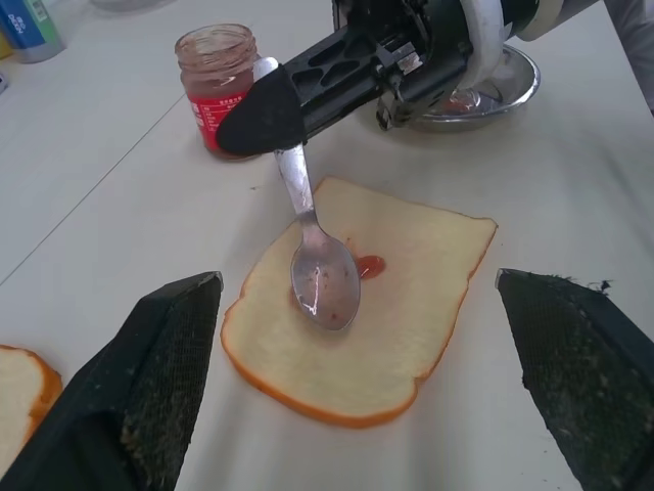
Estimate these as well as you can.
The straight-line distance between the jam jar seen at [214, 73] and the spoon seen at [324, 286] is 16cm.
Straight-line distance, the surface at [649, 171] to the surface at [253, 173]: 26cm.
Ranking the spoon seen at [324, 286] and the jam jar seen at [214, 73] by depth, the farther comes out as the jam jar.
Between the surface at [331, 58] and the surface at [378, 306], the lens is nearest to the surface at [331, 58].
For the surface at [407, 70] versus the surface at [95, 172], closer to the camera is the surface at [407, 70].
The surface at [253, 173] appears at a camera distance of 29cm.
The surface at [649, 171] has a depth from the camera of 25cm.
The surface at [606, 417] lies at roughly 6cm from the camera.
